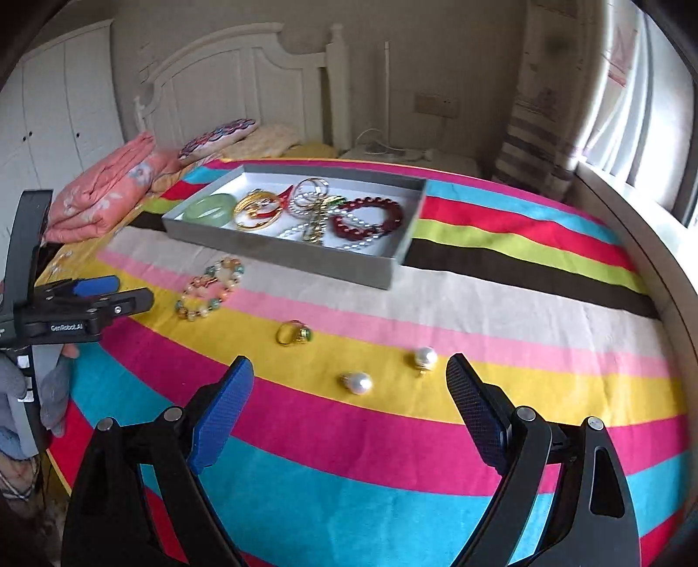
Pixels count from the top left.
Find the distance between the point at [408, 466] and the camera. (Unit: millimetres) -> About 118mm from the camera.
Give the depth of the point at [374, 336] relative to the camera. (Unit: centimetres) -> Maybe 18.1cm.
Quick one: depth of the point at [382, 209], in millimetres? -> Looks like 299mm.
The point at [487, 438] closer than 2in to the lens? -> Nope
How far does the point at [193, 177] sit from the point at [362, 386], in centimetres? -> Around 52.9cm.
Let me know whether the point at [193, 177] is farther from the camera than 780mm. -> Nope
